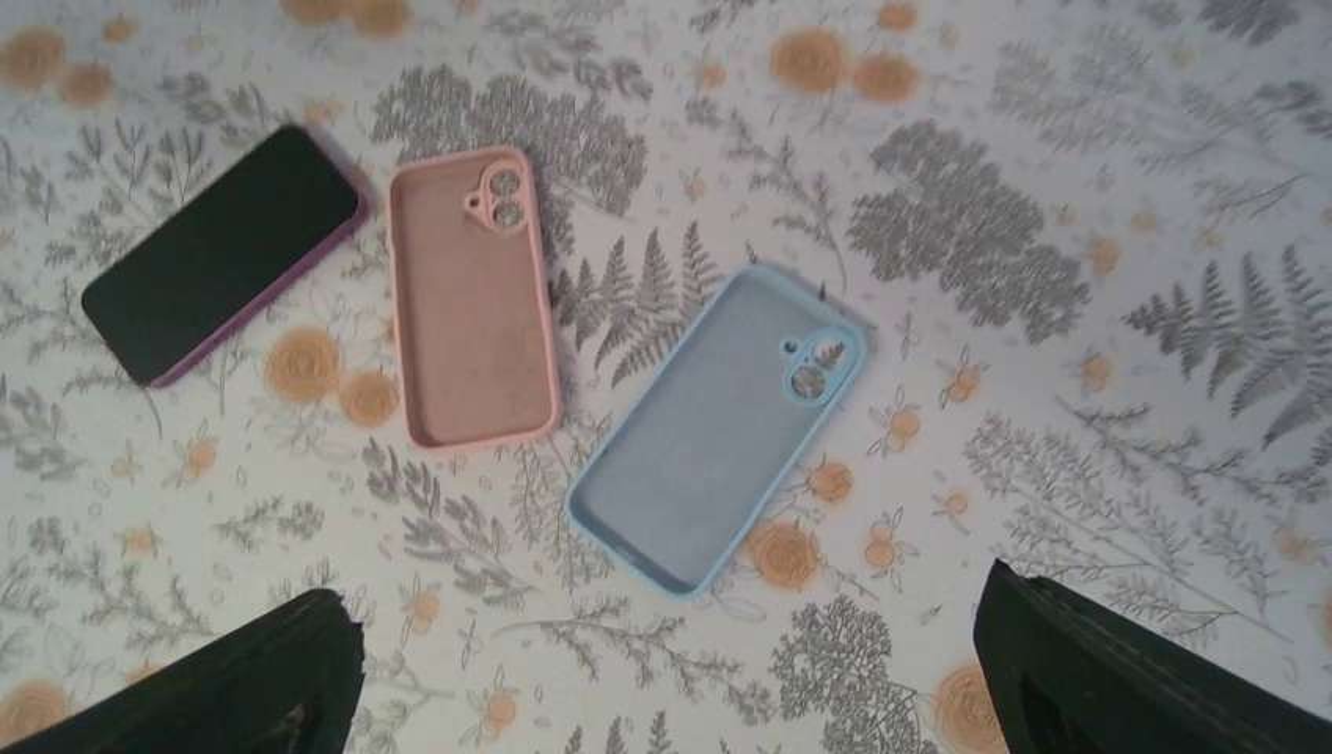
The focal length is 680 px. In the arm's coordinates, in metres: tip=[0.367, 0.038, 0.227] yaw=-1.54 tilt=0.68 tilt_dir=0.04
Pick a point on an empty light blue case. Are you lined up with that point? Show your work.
Empty light blue case: at (715, 424)
Where the gripper would land if lowered straight down: (692, 568)
Gap right in the image ≈ 0.011 m
Gap up in the image ≈ 0.067 m
Image right, in the arm's axes = (cos(yaw), sin(yaw)) = (cos(-1.54), sin(-1.54)) = (0.031, -1.000)
Image up, in the arm's axes = (-sin(yaw), cos(yaw)) = (1.000, 0.031)
Move = gap right · image right + gap up · image up = 0.011 · (0.031, -1.000) + 0.067 · (1.000, 0.031) = (0.067, -0.009) m
Goal = tip + move = (0.367, 0.038) + (0.067, -0.009) = (0.434, 0.029) m
Distance to move = √(0.067² + (-0.009)²) = 0.068 m
Lined up (within 0.02 m)? 0.068 ≥ 0.02, so no
